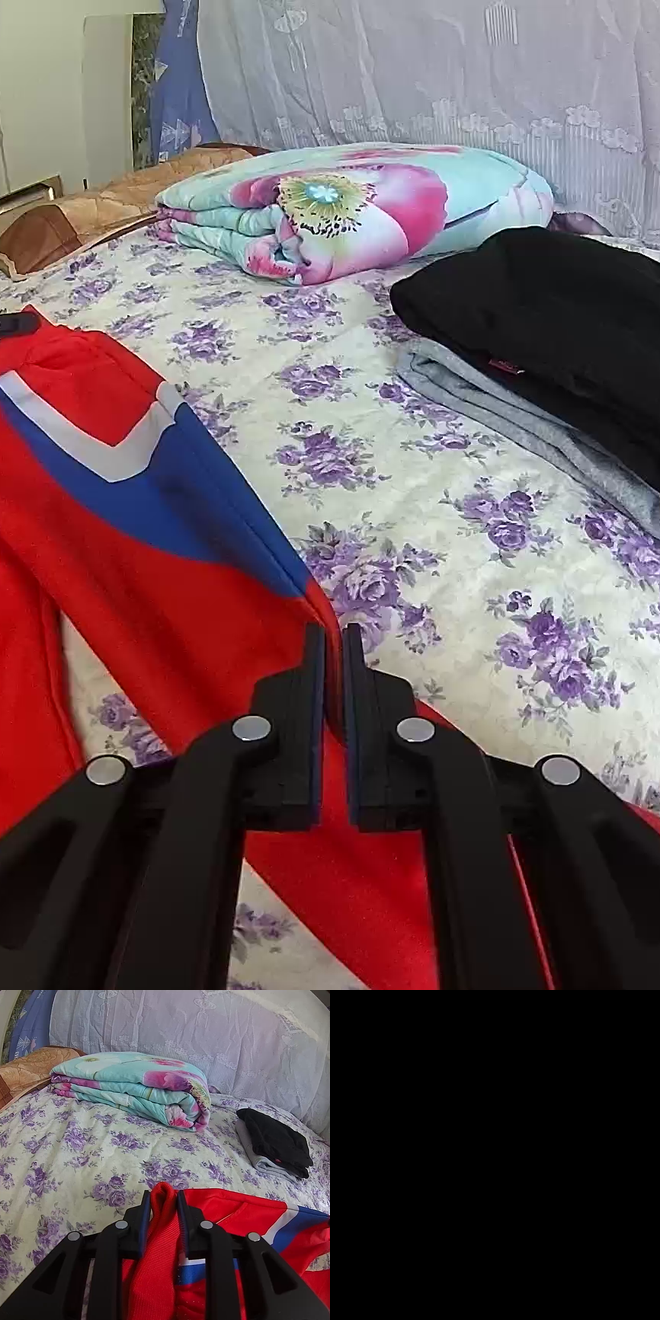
Of the ribbed red waistband seen at <162, 1234> and the bed seen at <68, 1152>, which sits deeper in the scene?
Answer:
the bed
what depth is the folded floral quilt seen at <137, 1089> at
Give it in meters. Round it.
Answer:
about 0.31 m
How far apart, point to point, are the bed seen at <68, 1152> and the ribbed red waistband seen at <162, 1234>, in meters? Round it.
Answer:
about 0.16 m
Range to the spot at <179, 1151>, in meters? Round it.
Answer:
about 0.26 m
